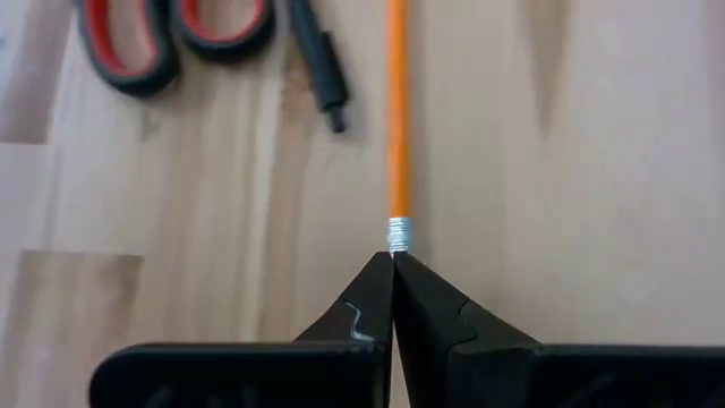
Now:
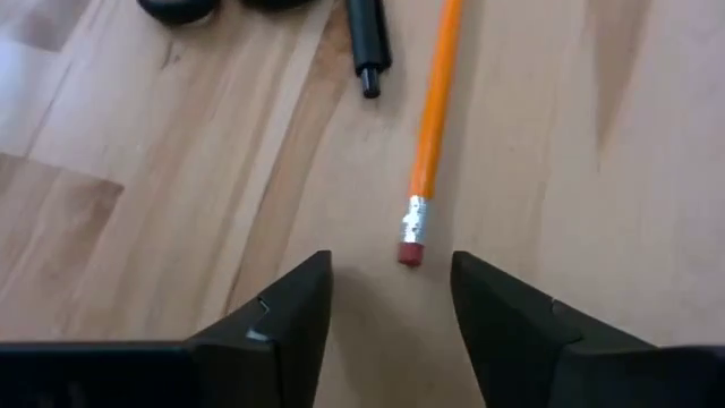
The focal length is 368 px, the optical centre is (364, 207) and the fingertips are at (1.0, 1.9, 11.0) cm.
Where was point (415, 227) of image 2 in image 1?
[400, 244]
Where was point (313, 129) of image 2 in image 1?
[295, 171]
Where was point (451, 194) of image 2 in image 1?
[426, 205]
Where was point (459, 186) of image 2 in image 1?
[430, 198]
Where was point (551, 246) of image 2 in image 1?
[517, 238]
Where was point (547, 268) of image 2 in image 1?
[515, 261]
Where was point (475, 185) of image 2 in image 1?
[444, 194]
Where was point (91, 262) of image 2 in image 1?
[132, 329]
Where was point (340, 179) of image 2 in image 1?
[328, 212]
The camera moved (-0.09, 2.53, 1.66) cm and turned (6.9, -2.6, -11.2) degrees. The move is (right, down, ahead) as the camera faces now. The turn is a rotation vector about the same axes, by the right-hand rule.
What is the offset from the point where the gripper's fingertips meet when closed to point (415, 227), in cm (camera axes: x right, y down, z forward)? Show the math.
In image 1: (400, 244)
Lens distortion: small
Corrected for the turn = (400, 244) rotated by (-6.9, 2.6, 11.2) degrees = (405, 298)
Disparity in y = 298 - 227 = 71 px
Pixels from centre = 298 - 207 = 91 px
Depth = (focal length * move down - pixels from centre * move ahead) / disparity = (368 * 2.53 - 91 * 1.66) / 71 = (931.04 - 151.06) / 71 = 779.98 / 71 = 11.0 cm
Right of the camera = (x - centre x) * depth / focal length = (415 - 364) * 11.0 / 368 = 1.5 cm
Down from the camera = (y - centre y) * depth / focal length = (227 - 207) * 11.0 / 368 = 0.6 cm
From the fingertips = (right, down, depth) - fingertips = (1.5, 0.6, 11.0) - (1.0, 1.9, 11.0) = (0.5, -1.3, 0.0) cm
Would closing now pinch that exact spot? maybe
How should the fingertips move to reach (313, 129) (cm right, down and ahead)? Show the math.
In image 1: (295, 171)
Lens distortion: small
Corrected for the turn = (295, 171) rotated by (-6.9, 2.6, 11.2) degrees = (316, 204)
Disparity in y = 204 - 129 = 75 px
Pixels from centre = 204 - 207 = -3 px
Depth = (focal length * move down - pixels from centre * move ahead) / disparity = (368 * 2.53 - (-3) * 1.66) / 75 = (931.04 - (-4.98)) / 75 = 936.02 / 75 = 12.5 cm
Right of the camera = (x - centre x) * depth / focal length = (313 - 364) * 12.5 / 368 = -1.7 cm
Down from the camera = (y - centre y) * depth / focal length = (129 - 207) * 12.5 / 368 = -2.6 cm
From the fingertips = (right, down, depth) - fingertips = (-1.7, -2.6, 12.5) - (1.0, 1.9, 11.0) = (-2.7, -4.5, 1.5) cm
Would closing now pinch that exact spot? no
